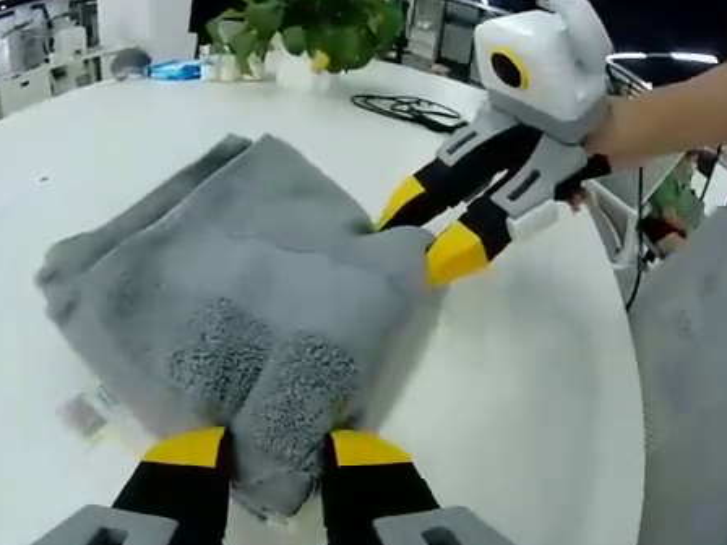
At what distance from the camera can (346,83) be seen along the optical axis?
2.493ft

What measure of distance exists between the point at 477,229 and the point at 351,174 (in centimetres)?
18.9

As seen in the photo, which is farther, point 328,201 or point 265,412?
point 328,201

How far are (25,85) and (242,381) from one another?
2.69 meters

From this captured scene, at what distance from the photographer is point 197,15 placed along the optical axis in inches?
41.52

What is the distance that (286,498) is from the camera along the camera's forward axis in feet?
0.31

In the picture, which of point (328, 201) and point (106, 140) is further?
point (106, 140)

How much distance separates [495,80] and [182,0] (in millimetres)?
3284

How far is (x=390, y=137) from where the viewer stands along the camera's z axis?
1.529 feet

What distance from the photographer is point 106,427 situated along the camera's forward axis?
0.354ft

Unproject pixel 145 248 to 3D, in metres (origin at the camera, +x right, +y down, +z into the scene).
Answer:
(-0.102, -0.012, 0.139)

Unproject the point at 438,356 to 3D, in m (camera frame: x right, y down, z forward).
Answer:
(0.043, 0.046, 0.185)

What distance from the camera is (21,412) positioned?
0.301ft

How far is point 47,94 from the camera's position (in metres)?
1.36

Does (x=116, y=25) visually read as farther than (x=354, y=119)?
Yes

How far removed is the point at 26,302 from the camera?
13.6cm

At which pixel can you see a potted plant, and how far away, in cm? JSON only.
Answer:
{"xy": [310, 15], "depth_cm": 48.0}

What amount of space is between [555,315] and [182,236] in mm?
261

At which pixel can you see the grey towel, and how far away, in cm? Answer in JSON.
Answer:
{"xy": [229, 296], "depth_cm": 13.3}

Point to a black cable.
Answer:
[406,109]
